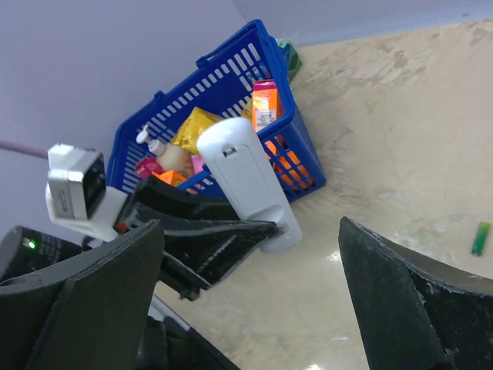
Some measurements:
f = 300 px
> Imagine the robot picked up the green battery and placed it at the slim white remote control. Would it have moved the object closer to the camera or farther from the camera?
closer
> Which way across the photo must the slim white remote control be dragged so that it reaches the green battery? Answer right or left.
right
> In this photo, would you say the slim white remote control is down or up from the green battery?
up
